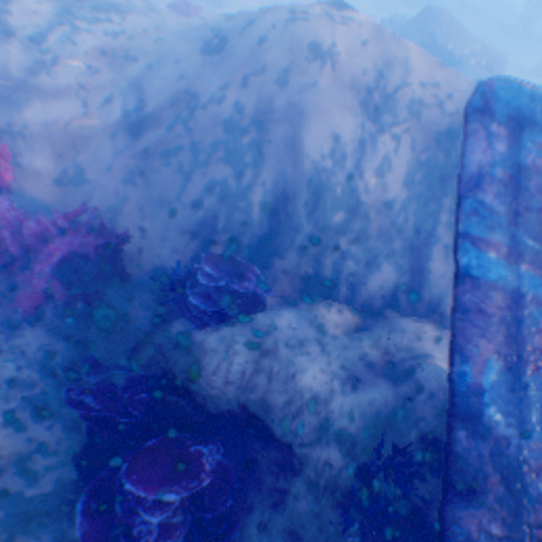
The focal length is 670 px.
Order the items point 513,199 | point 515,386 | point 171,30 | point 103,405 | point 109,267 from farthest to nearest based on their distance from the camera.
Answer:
point 171,30 > point 109,267 > point 103,405 > point 513,199 > point 515,386

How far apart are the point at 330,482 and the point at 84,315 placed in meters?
3.67

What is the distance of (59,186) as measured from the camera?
9068mm

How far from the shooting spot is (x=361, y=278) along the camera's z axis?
28.1 ft

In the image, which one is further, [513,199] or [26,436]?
[26,436]

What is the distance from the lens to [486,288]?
6109 millimetres

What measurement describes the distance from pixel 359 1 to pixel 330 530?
1204 inches

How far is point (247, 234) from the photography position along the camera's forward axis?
8.70 m

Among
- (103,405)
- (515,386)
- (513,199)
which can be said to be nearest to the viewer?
(515,386)

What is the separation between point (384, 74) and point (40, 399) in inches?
237

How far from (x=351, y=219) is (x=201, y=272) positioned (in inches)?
81.0

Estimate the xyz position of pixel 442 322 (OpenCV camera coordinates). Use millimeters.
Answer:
(2229, 669, 8361)

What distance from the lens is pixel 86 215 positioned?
8874 mm

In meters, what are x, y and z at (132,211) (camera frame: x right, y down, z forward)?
(-1.74, -0.73, 8.92)

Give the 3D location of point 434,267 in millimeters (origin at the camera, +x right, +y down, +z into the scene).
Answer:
(2157, -23, 8563)

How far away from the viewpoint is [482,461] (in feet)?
18.3

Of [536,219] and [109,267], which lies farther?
[109,267]

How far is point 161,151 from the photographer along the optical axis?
915 cm

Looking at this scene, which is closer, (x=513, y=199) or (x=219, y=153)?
(x=513, y=199)

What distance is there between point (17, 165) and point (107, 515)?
482 centimetres

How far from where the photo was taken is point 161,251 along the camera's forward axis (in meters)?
8.71

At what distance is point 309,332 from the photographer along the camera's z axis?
7.36 meters

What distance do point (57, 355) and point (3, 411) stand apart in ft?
2.93
